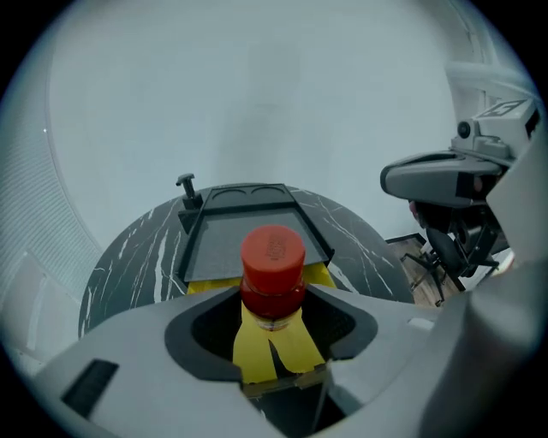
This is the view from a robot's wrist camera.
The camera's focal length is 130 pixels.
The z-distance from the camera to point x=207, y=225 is 22.7 cm.
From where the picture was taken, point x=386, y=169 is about 8.9 cm away.
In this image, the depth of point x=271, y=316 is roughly 8.4 cm.
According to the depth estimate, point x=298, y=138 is 55.7 cm from the camera.
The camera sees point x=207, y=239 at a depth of 20.0 cm.
